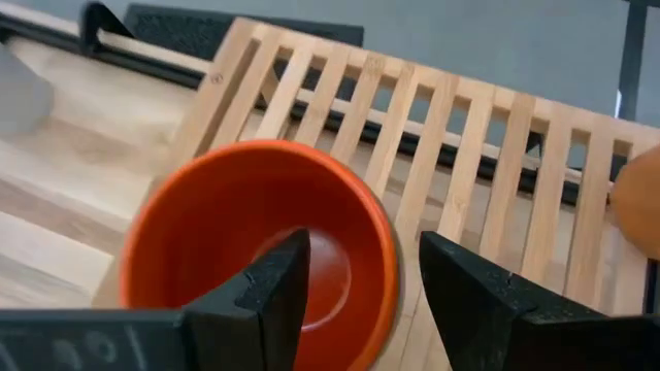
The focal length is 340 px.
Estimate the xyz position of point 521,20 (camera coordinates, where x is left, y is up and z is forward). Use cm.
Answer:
(-80.2, 71.8, 141.8)

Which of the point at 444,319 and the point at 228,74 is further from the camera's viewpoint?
the point at 228,74

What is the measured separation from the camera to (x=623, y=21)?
4.576ft

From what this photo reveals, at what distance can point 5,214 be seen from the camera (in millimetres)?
408

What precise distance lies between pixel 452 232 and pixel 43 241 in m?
0.47

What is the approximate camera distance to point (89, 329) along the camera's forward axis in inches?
1.35

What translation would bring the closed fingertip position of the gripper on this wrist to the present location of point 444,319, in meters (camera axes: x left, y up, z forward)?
(-0.018, -0.016, -0.022)

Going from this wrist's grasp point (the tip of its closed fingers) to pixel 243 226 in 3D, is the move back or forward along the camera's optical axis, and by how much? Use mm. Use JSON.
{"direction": "forward", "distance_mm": 63}

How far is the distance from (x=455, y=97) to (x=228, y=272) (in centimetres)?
18.3

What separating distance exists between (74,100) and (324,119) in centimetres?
41.7

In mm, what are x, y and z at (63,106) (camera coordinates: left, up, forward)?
(367, 109, 447)

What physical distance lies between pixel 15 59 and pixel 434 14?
4.762 feet

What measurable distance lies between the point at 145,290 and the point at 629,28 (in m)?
1.92

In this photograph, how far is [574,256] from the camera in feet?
0.63

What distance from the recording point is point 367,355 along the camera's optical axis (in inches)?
4.35

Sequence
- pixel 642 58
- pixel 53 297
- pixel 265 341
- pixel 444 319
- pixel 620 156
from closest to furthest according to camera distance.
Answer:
pixel 265 341 < pixel 444 319 < pixel 620 156 < pixel 53 297 < pixel 642 58

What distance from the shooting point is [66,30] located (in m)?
0.47

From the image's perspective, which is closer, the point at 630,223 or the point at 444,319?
the point at 444,319

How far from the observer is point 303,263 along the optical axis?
9.3 centimetres

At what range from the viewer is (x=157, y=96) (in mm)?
445

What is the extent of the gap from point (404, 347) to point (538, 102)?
7.10 inches

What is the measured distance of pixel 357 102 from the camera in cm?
23.2

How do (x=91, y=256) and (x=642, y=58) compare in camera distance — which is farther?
(x=642, y=58)

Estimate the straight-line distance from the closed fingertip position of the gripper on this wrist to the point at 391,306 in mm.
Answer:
23

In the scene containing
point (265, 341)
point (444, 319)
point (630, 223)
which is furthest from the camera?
point (630, 223)

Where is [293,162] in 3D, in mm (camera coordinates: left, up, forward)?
(17, 11, 142)

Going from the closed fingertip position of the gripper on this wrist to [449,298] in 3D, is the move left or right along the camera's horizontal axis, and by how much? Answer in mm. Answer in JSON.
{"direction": "right", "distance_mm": 18}
